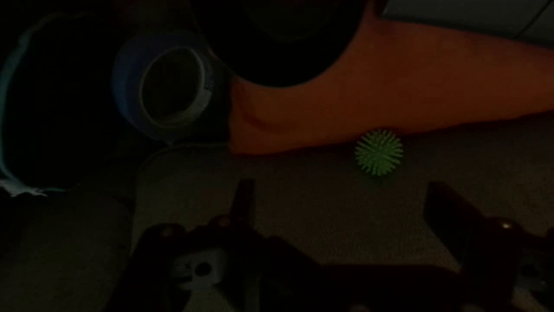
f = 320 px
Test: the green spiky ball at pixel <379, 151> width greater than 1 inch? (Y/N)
Y
